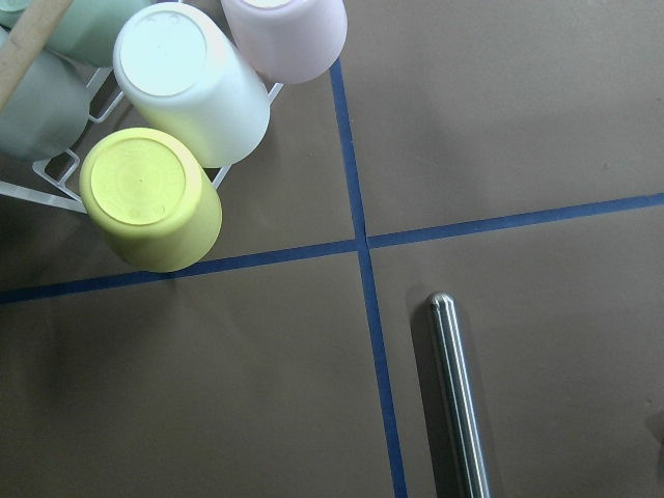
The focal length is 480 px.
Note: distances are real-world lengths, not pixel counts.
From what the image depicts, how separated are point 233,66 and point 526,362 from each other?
0.305 metres

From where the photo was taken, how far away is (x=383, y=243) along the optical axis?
15.31 inches

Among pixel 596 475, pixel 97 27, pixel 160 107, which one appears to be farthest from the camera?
pixel 596 475

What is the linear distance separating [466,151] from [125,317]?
305 mm

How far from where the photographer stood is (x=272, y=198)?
0.390 m

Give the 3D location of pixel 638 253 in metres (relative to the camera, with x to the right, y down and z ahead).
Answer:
(0.245, 0.001, 0.386)

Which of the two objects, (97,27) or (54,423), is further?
(54,423)

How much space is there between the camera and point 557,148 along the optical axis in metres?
0.391

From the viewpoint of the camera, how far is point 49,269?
38.8 centimetres

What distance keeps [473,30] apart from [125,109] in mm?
292

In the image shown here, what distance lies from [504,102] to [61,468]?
1.510 feet

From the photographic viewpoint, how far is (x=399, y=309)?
15.16 inches

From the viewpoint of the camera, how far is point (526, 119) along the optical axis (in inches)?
15.43

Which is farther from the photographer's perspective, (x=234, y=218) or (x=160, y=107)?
(x=234, y=218)

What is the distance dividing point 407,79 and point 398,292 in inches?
6.83

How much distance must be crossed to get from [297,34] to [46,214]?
0.262m

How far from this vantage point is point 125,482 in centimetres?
37.9

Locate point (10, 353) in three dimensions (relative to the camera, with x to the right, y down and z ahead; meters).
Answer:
(-0.258, 0.081, 0.385)

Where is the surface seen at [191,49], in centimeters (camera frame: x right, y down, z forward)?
(-7.0, -10.0, 23.7)

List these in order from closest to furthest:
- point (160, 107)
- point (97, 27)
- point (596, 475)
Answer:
point (160, 107) → point (97, 27) → point (596, 475)

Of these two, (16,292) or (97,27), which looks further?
(16,292)

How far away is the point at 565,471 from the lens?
0.378 m

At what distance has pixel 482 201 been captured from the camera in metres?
0.389
